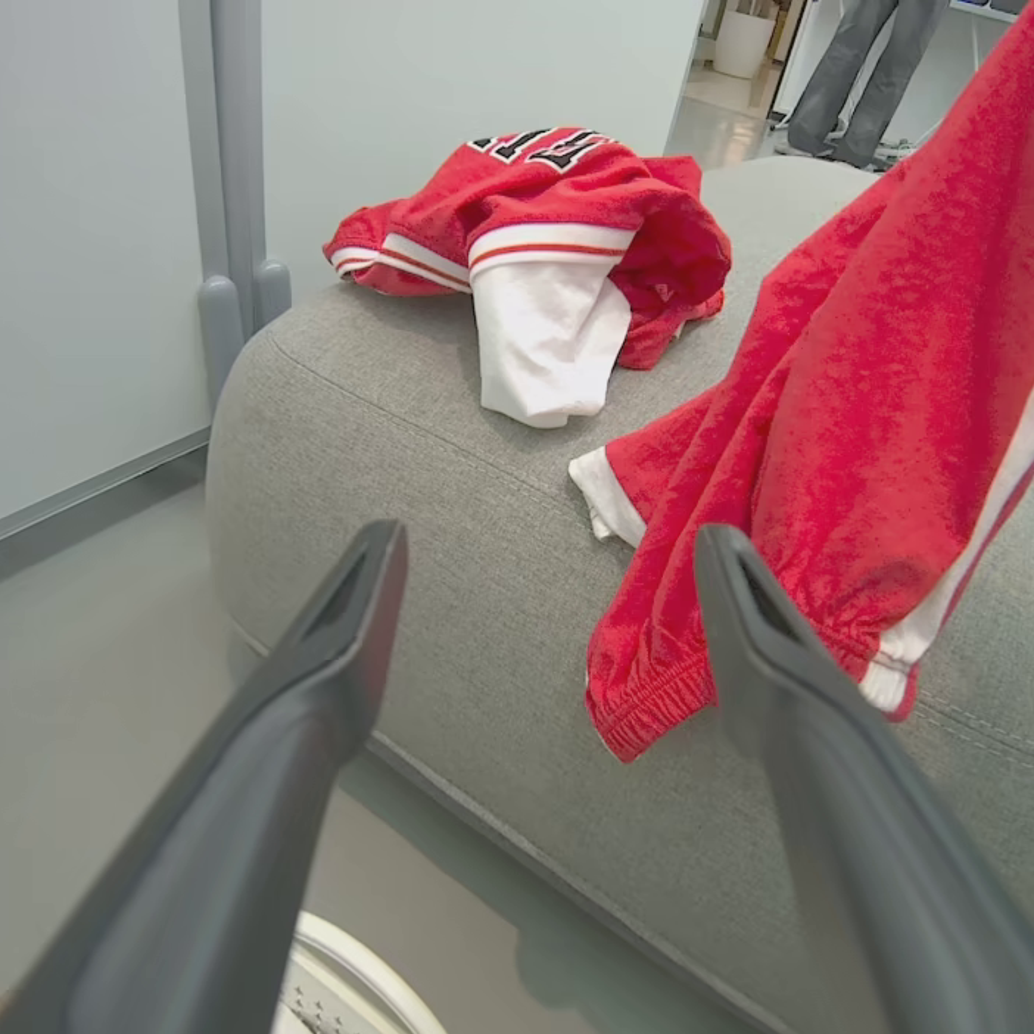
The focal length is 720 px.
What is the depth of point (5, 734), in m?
0.528
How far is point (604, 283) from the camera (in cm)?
36.6
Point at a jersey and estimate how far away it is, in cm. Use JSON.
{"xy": [557, 226], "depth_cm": 33.8}
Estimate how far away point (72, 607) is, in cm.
63.1
